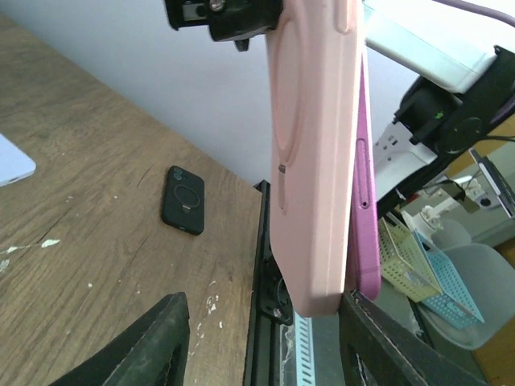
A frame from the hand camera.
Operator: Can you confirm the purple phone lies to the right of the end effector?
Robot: Yes.
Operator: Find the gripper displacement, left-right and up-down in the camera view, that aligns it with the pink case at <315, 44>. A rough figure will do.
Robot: 1 cm right, then 7 cm up.
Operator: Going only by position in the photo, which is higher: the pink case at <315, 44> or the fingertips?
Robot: The pink case at <315, 44>.
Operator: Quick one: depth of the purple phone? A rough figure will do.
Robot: About 10 cm.
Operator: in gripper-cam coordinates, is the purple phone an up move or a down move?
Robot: Up.
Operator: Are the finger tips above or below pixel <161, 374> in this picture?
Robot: Above.
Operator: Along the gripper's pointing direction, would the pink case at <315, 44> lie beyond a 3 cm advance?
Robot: No.
